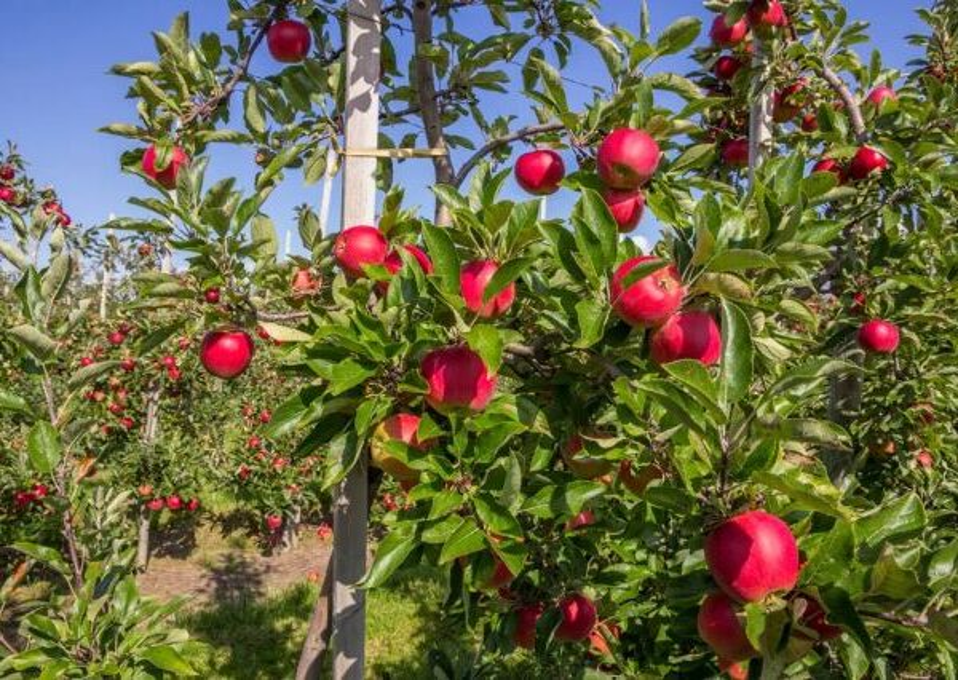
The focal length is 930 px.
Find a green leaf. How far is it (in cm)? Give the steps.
Position in the image: (735, 353)
Edge pixels: (733, 403), (735, 304)
Size in the image = √((735 - 733)² + (403 - 304)²) = 99 px
Physical size ≈ 8.4 cm
Distance = focal length × physical size / size in the image = 930 × 8.4 / 99 = 78.9 cm
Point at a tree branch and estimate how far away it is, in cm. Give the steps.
Position in the image: (502, 144)
Edge pixels: (452, 181), (561, 123)
Size in the image = √((561 - 452)² + (181 - 123)²) = 123 px
Physical size ≈ 16.6 cm
Distance = focal length × physical size / size in the image = 930 × 16.6 / 123 = 125.5 cm
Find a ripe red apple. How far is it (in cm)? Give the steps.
Position in the image: (752, 556)
Edge pixels: (706, 549), (797, 562)
Size in the image = √((797 - 706)² + (562 - 549)²) = 92 px
Physical size ≈ 7.6 cm
Distance = focal length × physical size / size in the image = 930 × 7.6 / 92 = 76.8 cm
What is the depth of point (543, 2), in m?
1.432
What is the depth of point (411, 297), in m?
1.013
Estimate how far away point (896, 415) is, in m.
1.933
